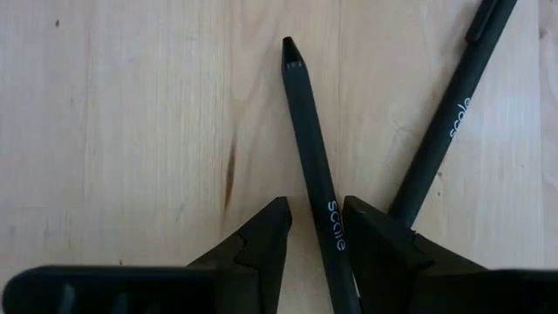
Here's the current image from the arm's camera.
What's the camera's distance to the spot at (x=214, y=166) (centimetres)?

8.7 centimetres

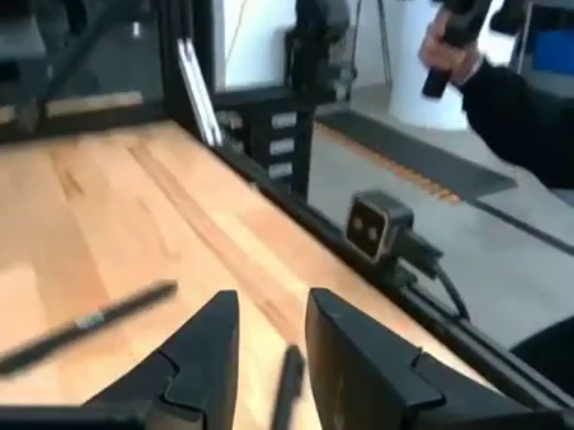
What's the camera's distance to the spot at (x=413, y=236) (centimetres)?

37.4 centimetres

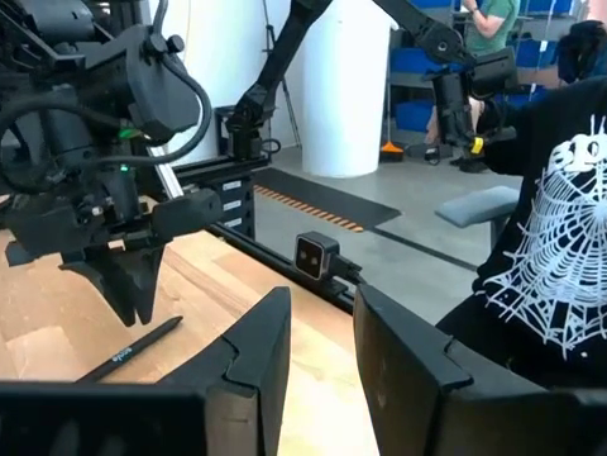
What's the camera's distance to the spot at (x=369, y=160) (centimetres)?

368.2 centimetres

